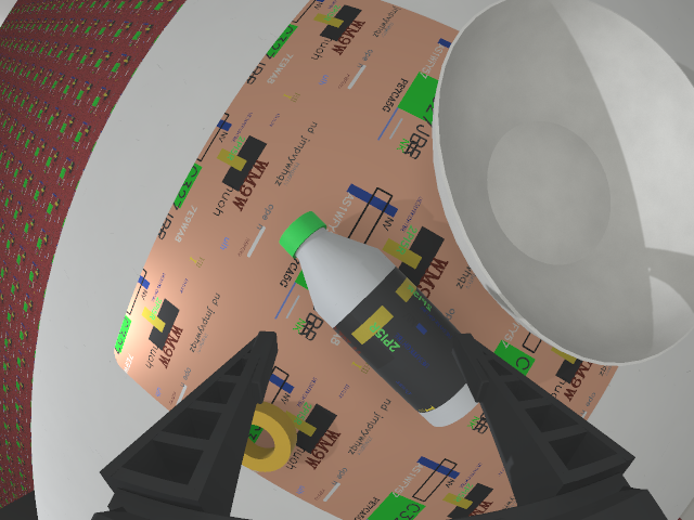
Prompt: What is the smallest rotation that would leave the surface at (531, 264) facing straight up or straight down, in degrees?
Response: Roughly 39°

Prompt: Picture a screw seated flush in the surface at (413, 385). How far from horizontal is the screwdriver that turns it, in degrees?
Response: Roughly 62°

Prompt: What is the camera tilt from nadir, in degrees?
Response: Roughly 7°

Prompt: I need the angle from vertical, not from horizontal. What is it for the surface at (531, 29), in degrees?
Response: Roughly 16°

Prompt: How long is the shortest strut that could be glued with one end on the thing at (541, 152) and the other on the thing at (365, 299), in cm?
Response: Roughly 3 centimeters

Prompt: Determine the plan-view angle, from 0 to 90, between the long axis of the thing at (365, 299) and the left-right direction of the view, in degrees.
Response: Roughly 45°

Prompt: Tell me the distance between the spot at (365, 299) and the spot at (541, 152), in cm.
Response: Roughly 18 centimeters

